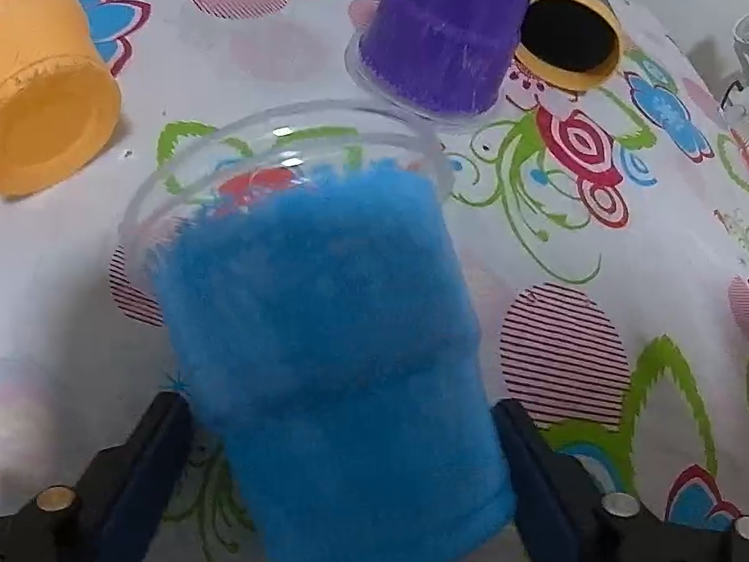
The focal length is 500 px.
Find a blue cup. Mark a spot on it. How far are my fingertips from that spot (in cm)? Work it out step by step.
Where the fingertips would meet: at (334, 398), depth ≈ 13.1 cm
Blue cup: at (291, 249), depth ≈ 7.8 cm
Ahead = object depth - fingertip depth = 7.8 - 13.1 = -5.3 cm
Right of the fingertips ≈ -0.7 cm
Down from the fingertips ≈ -3.8 cm
Total distance = sqrt(ahead^2 + right^2 + down^2) = sqrt((-5.3)^2 + (-0.7)^2 + (-3.8)^2) = 6.6 cm
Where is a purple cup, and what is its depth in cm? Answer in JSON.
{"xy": [440, 42], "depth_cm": 17.4}
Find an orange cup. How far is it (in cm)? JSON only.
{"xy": [5, 60], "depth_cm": 10.7}
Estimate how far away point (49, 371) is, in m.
0.119
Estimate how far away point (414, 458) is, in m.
0.076
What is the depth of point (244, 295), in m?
0.079
